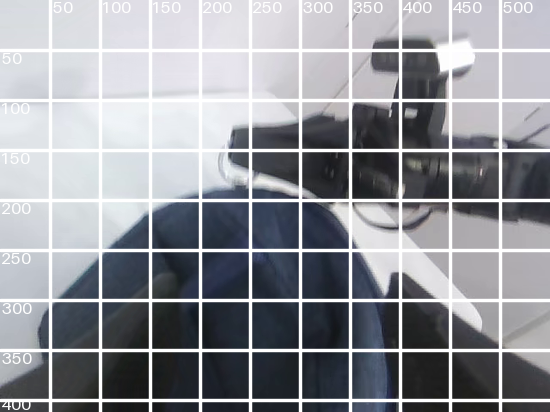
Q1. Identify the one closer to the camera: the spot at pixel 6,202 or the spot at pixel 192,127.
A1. the spot at pixel 6,202

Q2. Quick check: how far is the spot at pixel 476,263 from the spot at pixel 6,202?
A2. 105.9 centimetres

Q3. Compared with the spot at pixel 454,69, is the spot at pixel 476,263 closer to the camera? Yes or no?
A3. no

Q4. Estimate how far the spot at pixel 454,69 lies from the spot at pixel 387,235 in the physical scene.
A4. 53.1 centimetres

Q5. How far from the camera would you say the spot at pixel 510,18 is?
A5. 90.1 centimetres

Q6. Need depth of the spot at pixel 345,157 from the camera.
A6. 24.9 centimetres

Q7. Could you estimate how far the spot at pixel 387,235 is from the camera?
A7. 74.5 centimetres

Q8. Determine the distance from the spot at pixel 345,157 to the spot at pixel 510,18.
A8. 86.8 centimetres

